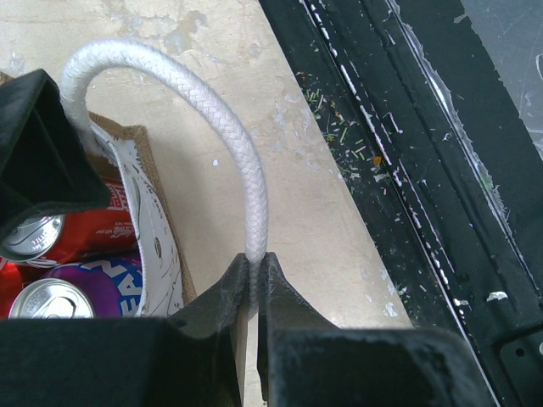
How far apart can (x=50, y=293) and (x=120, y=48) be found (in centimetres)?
15.1

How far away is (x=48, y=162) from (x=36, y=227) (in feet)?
0.214

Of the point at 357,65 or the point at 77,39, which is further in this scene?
the point at 77,39

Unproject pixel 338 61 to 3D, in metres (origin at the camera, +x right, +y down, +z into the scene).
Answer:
(0.055, -0.127, 0.289)

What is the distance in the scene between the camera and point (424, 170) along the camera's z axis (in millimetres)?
275

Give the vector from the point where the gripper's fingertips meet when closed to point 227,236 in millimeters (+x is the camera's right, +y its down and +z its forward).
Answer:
(-35, 2, 146)

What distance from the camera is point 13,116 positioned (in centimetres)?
11.9

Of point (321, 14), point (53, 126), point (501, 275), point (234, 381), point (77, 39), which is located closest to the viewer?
point (234, 381)

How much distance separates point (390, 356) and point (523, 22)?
1.140 ft

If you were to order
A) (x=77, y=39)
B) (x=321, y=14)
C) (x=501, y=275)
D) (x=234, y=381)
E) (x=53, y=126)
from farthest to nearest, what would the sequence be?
(x=77, y=39) > (x=321, y=14) > (x=501, y=275) > (x=53, y=126) > (x=234, y=381)

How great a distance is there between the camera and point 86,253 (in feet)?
0.701

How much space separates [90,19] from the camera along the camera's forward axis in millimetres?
320

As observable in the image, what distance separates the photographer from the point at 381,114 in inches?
11.09

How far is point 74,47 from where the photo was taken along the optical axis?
0.320 m

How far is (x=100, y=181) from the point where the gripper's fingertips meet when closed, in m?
0.105

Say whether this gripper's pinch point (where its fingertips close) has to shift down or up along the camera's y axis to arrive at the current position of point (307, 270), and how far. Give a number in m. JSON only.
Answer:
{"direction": "down", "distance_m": 0.031}

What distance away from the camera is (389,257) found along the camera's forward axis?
295 mm

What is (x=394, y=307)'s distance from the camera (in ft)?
0.904

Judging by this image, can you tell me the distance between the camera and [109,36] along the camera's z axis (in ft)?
1.039

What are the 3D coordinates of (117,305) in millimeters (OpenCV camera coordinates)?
(-95, 60, 197)

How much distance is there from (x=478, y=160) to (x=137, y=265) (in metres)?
0.280

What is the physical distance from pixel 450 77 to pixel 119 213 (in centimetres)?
28.3

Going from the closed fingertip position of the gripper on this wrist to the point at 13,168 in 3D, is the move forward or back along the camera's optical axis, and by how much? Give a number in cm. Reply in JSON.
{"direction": "back", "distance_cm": 2.1}

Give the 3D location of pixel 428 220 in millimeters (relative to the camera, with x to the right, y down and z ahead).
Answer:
(127, 12, 274)

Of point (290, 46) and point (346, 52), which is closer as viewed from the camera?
point (346, 52)

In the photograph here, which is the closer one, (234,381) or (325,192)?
(234,381)

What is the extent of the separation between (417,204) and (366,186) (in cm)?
4.7
